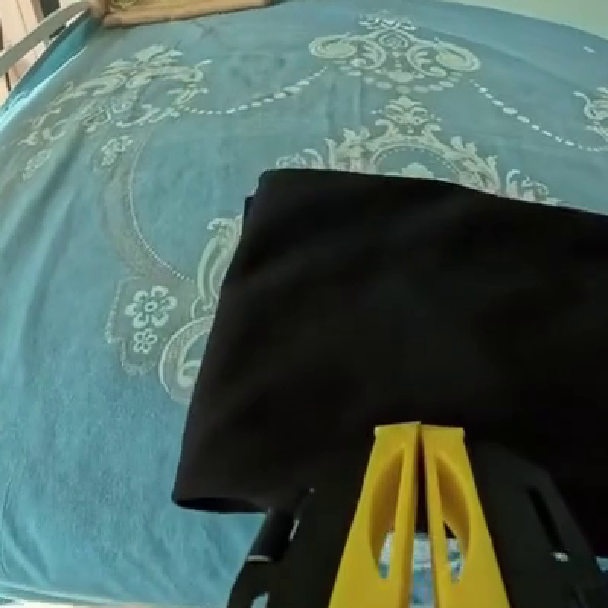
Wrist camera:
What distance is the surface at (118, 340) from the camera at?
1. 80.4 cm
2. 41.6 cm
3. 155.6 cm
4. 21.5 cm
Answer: 2.
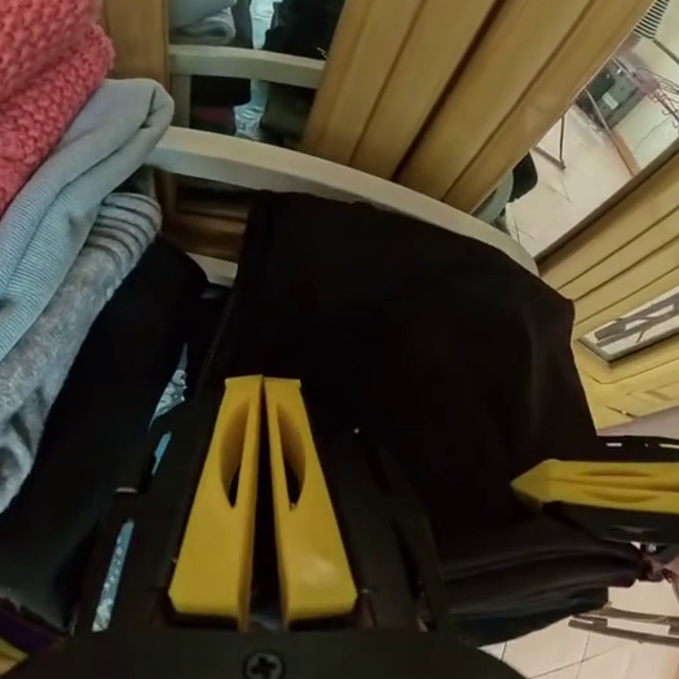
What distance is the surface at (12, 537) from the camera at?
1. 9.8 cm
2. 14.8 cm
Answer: 2.
